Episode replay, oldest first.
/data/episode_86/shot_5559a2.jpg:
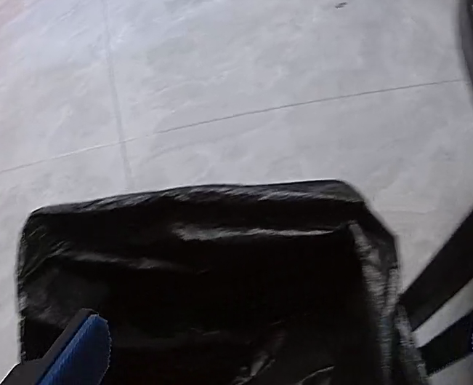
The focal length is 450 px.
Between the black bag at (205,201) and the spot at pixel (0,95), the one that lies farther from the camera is the spot at pixel (0,95).
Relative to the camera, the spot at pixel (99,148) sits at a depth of 71 cm.
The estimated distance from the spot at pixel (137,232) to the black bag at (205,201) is 7 cm.
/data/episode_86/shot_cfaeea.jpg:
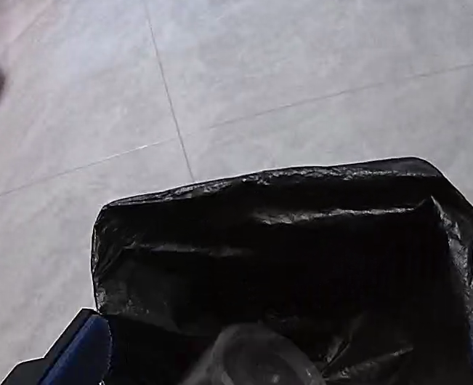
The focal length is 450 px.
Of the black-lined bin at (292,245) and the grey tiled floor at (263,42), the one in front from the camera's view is the black-lined bin.
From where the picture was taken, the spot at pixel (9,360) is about 53 cm away.
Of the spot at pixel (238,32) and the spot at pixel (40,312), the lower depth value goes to the spot at pixel (40,312).
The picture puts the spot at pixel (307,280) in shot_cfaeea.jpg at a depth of 43 cm.
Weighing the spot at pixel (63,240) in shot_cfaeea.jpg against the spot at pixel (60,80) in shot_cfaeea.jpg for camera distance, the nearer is the spot at pixel (63,240) in shot_cfaeea.jpg.
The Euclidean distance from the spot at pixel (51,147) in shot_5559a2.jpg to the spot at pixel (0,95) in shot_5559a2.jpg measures 21 cm.
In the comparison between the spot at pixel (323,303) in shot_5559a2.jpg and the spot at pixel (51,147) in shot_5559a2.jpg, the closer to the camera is the spot at pixel (323,303) in shot_5559a2.jpg.
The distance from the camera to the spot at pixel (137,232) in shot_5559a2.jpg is 39 cm.
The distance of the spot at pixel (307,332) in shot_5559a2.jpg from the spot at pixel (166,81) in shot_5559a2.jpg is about 53 cm.
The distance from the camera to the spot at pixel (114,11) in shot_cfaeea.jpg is 98 cm.
